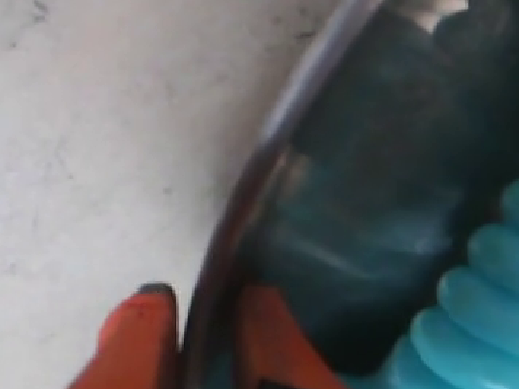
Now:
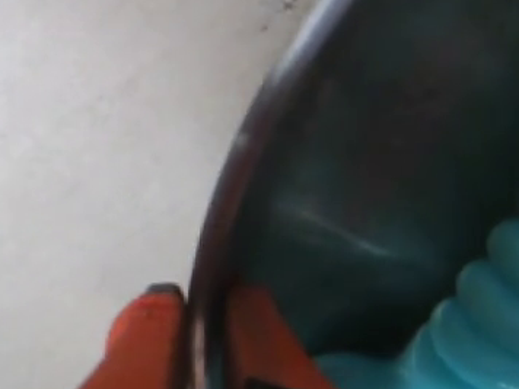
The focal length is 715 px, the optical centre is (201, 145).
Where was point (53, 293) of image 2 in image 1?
out of view
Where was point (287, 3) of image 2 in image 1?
[39, 14]
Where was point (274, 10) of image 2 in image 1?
[24, 22]
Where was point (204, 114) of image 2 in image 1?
out of view
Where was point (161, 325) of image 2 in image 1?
on the gripper
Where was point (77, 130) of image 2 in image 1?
out of view
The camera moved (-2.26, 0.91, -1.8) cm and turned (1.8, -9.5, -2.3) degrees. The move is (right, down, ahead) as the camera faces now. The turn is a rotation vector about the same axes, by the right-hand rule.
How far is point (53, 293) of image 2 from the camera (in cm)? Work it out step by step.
Same point in image 1: out of view, so can't triangulate
Estimated depth ≈ 17.2 cm
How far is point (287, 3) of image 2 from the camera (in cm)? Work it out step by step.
Same point in image 1: (39, 14)
Lens distortion: small
With the camera's turn undone = (39, 14) rotated by (-1.8, 9.5, 2.3) degrees = (165, 36)
Disparity in x = 165 - 287 = -122 px
Pixels from centre = 165 - 201 = -36 px
Depth = (focal length × move right - pixels from centre × move ahead) / disparity = (715 × (-2.26) - (-36) × (-1.8)) / (-122) = (-1615.9 - 64.8) / (-122) = -1680.7 / (-122) = 13.8 cm
